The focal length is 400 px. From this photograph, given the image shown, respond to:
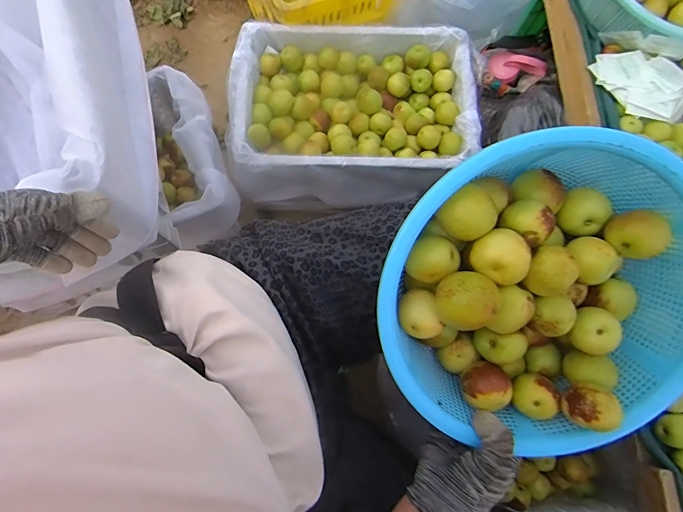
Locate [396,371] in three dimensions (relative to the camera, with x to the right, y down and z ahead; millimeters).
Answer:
(44, 95, 332)

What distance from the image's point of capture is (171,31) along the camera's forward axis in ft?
3.277

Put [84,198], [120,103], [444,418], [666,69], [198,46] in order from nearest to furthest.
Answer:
[84,198]
[444,418]
[120,103]
[666,69]
[198,46]

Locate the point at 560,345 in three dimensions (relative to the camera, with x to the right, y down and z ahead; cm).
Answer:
(20.6, 8.5, 39.0)

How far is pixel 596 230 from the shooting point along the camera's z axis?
1.174 ft

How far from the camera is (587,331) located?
1.149 ft

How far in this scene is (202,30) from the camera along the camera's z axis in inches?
39.80

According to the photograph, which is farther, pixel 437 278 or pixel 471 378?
pixel 471 378

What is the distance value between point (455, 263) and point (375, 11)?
0.686 metres

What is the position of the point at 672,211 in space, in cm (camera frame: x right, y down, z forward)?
(25.9, -3.5, 32.9)

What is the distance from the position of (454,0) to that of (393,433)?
2.542 ft

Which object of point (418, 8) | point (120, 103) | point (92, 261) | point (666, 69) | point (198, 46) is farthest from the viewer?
point (198, 46)

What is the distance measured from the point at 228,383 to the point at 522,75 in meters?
0.815

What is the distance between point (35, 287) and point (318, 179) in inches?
18.19

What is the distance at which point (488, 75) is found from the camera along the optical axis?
78.1 centimetres

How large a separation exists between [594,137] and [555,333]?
15.8cm

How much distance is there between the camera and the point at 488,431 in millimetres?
337

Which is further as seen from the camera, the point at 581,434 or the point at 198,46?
the point at 198,46

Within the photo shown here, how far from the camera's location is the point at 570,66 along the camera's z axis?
616mm

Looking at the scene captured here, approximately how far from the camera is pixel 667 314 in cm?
35.9

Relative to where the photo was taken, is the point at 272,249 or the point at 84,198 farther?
the point at 272,249

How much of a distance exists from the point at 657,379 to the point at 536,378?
0.301ft

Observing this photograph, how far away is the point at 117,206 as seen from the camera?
1.644ft
